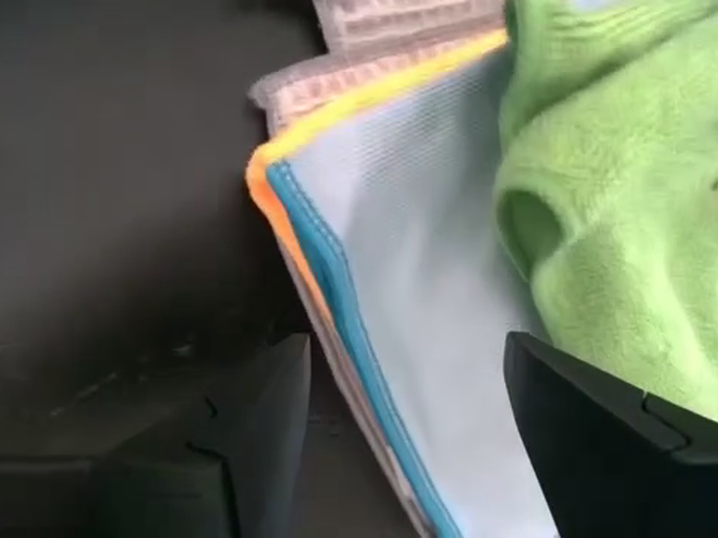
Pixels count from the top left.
**Question:** Pixel (256, 334): more than 7 cm from the lens or not? (yes/no)
**Answer:** Yes.

**Question:** Looking at this photo, is pixel (199, 66) or pixel (546, 175) farther from where the picture was taken?
**Answer:** Pixel (199, 66) lies farther out.

**Question:** Let me check the distance from pixel (256, 334) to pixel (546, 175). Measure in centimeters.
**Answer:** approx 10.2 cm

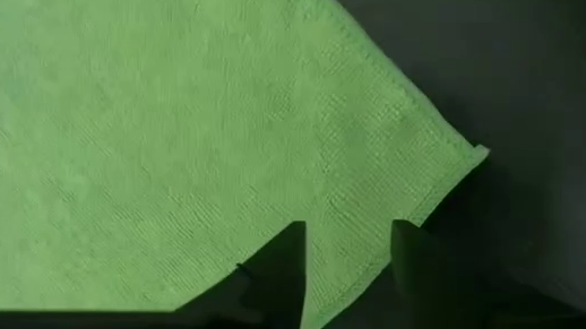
**Question:** Pixel (78, 8): more than 23 cm from the lens or not? (yes/no)
**Answer:** No.

**Question:** Let me check the distance from pixel (362, 165) to pixel (141, 223). Measure in centimeters.
**Answer:** approx 10.8 cm

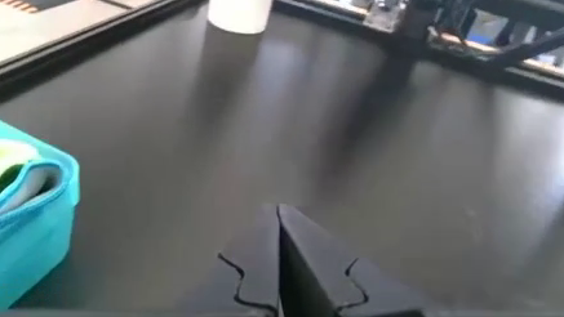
**Question:** Pixel (288, 114): more than 20 cm from the lens or not? (yes/no)
**Answer:** Yes.

**Question:** Let me check the distance from pixel (332, 313) to pixel (227, 196). Measure in centimeters.
**Answer:** approx 28.0 cm

